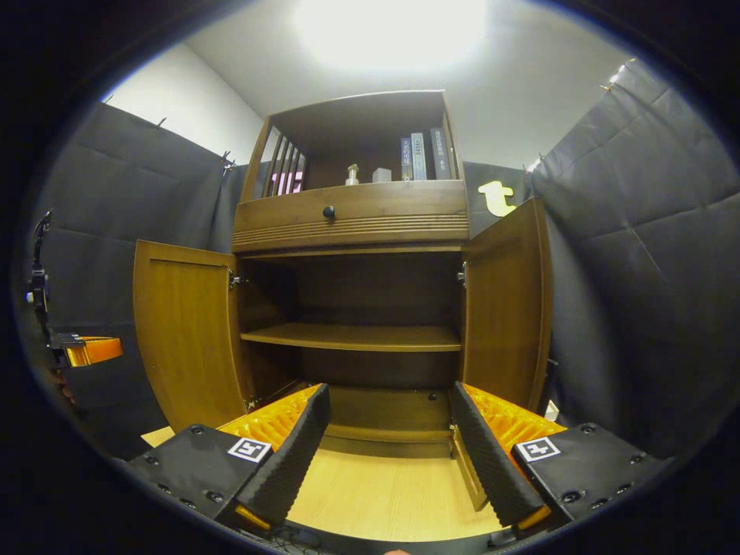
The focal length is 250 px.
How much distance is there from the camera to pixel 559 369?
79.7cm

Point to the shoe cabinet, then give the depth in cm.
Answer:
(360, 308), 87.5 cm

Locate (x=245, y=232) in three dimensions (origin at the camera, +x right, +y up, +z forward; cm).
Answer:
(-31.2, 12.8, 55.5)

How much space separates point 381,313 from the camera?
86.6cm

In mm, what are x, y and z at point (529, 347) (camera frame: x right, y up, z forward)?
(148, -74, 188)

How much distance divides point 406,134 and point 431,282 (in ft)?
2.038

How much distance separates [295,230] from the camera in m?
0.529

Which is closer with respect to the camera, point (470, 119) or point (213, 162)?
point (213, 162)

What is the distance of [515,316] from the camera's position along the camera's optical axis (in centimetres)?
22.9

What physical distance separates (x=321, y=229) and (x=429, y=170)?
0.388 m

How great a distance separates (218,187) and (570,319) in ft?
6.611

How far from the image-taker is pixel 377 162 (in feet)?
2.950

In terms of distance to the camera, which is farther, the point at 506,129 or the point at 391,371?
the point at 506,129

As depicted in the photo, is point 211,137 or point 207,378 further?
point 211,137

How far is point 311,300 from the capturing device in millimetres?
893

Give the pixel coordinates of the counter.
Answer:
[383,493]

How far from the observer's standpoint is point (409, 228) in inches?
18.82

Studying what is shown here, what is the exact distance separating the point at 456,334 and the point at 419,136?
2.232 ft

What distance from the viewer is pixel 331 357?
2.946 feet
